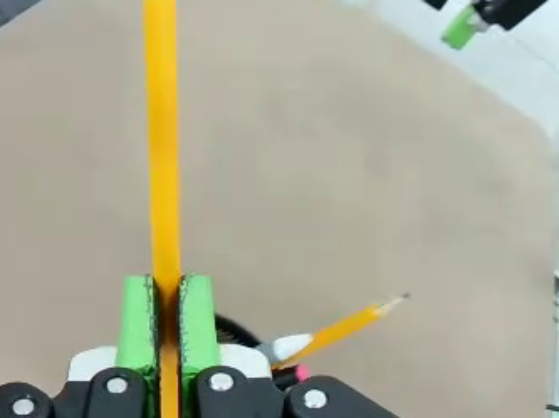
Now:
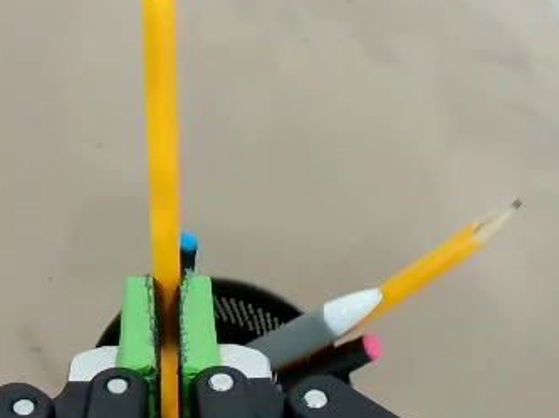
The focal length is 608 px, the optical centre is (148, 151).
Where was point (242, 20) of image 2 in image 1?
[270, 121]
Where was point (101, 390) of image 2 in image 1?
on the gripper
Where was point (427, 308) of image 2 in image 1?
[370, 369]
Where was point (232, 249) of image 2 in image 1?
[228, 296]
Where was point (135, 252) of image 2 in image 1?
hidden
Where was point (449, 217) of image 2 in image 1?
[404, 304]
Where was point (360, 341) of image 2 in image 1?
[298, 358]
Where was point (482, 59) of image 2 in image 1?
[466, 182]
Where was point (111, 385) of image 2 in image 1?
on the gripper
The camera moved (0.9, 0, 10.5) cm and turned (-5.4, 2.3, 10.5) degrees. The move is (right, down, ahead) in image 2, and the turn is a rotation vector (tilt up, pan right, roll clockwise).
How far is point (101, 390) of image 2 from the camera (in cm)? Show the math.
In image 1: it moves with the camera, so can't triangulate
Depth ~ 10.2 cm
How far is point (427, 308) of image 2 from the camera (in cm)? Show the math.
In image 1: (370, 369)
Lens distortion: too large to triangulate
Depth ~ 30.6 cm
